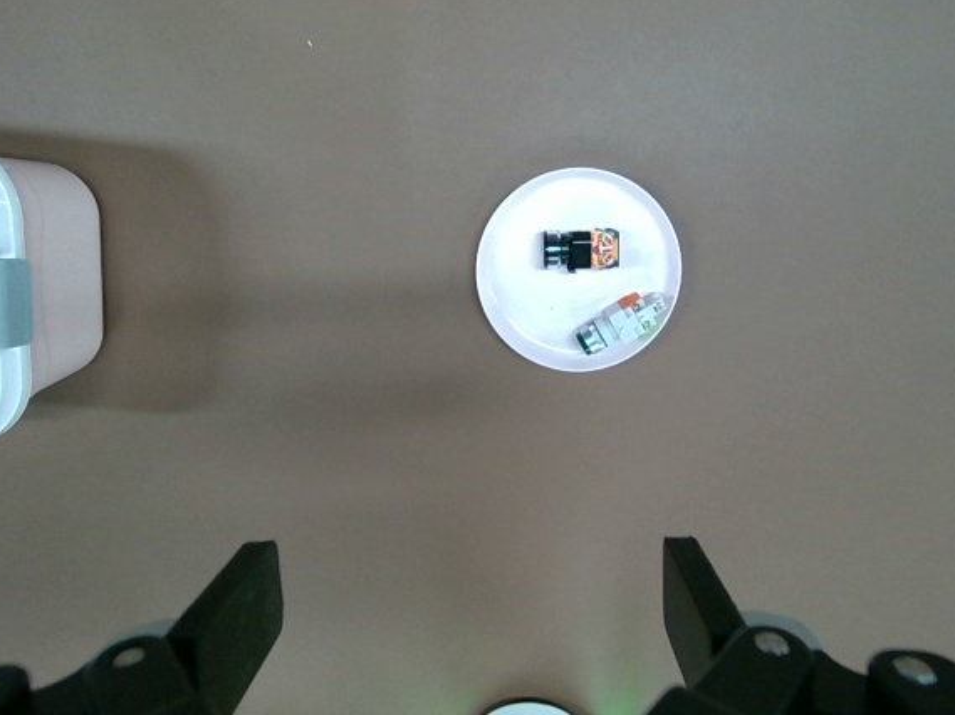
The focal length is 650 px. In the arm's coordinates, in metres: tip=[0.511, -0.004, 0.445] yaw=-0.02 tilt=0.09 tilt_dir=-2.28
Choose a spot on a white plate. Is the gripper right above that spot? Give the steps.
White plate: at (534, 304)
Going straight down, the gripper lands at: (524, 291)
Offset right in the image ≈ 0.009 m
Offset up in the image ≈ -0.012 m
Image right, in the arm's axes = (cos(yaw), sin(yaw)) = (cos(-0.02), sin(-0.02)) = (1.000, -0.020)
Image up, in the arm's axes = (-sin(yaw), cos(yaw)) = (0.020, 1.000)
Move = offset right × image right + offset up × image up = 0.009 × (1.000, -0.020) + (-0.012) × (0.020, 1.000) = (0.009, -0.012) m
Goal = tip + move = (0.511, -0.004) + (0.009, -0.012) = (0.520, -0.016) m
Distance to move = √(0.009² + (-0.012)²) = 0.015 m
Lined up (within 0.02 m)? 0.015 < 0.02, so yes
